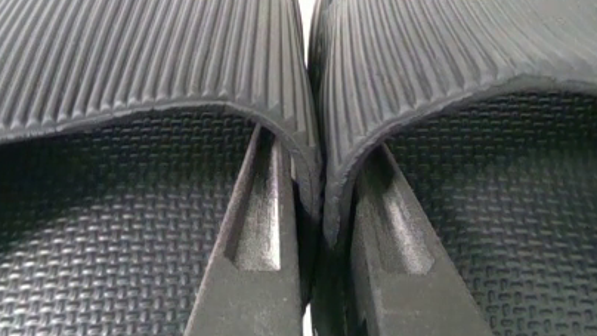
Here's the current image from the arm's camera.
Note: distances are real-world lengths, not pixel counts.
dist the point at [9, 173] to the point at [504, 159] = 5 in
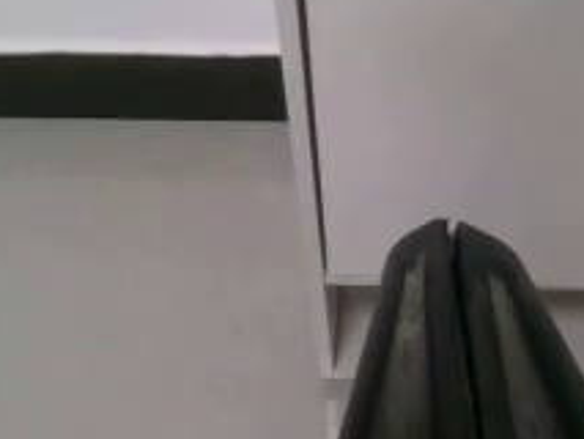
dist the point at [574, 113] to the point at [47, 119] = 23 in
